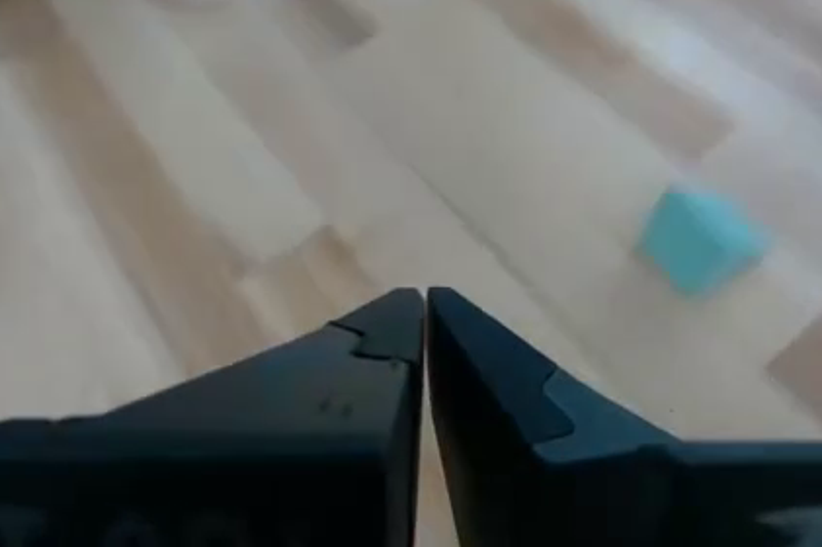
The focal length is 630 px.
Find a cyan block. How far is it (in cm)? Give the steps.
Position in the image: (701, 241)
Edge pixels: (660, 198), (734, 273)
Span in the image = √((734 − 660)² + (273 − 198)²) = 105 px
Actual span ≈ 3.7 cm
Distance = focal length × actual span / span in the image = 630 × 3.7 / 105 = 22.2 cm
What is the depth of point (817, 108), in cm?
27.9
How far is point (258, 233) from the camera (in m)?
0.266
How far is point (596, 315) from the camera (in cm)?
23.5
